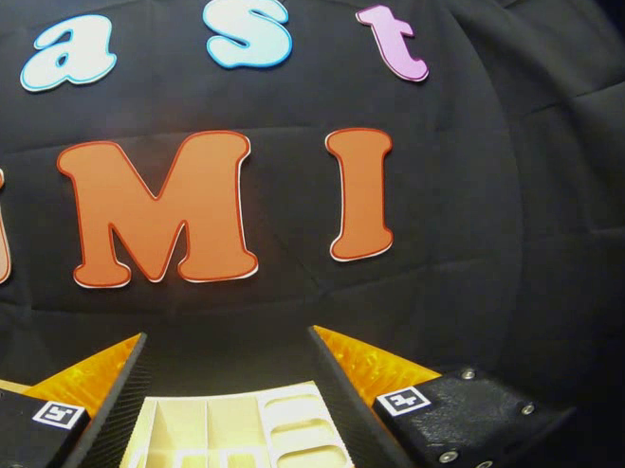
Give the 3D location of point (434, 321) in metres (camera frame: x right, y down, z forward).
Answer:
(0.331, 0.253, 0.713)

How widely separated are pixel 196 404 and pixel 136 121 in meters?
0.522

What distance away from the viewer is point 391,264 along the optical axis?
613 millimetres

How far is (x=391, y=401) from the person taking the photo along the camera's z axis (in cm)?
8.0

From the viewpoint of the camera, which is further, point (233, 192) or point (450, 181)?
point (450, 181)

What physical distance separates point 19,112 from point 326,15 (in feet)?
2.145

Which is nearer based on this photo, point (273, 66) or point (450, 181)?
point (273, 66)

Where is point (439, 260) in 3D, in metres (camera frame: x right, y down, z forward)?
(0.301, 0.073, 0.663)

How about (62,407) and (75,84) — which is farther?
(75,84)

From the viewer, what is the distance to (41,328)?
40.4 cm

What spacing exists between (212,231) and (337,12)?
0.570 meters

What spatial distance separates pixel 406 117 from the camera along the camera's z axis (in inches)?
21.90

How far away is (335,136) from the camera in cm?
50.7

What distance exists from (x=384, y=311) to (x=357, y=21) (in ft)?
2.294

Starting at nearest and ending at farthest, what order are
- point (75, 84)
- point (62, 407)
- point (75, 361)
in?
point (62, 407)
point (75, 84)
point (75, 361)

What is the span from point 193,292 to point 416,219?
464mm

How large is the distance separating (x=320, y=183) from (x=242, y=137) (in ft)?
0.520

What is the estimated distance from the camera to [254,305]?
0.544 metres

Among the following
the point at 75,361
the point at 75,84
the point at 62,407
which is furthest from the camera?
the point at 75,361

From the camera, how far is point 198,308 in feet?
1.687

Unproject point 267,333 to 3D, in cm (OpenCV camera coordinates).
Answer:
(-7.7, 22.5, 57.5)

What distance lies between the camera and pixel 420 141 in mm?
578

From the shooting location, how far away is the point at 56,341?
16.76 inches
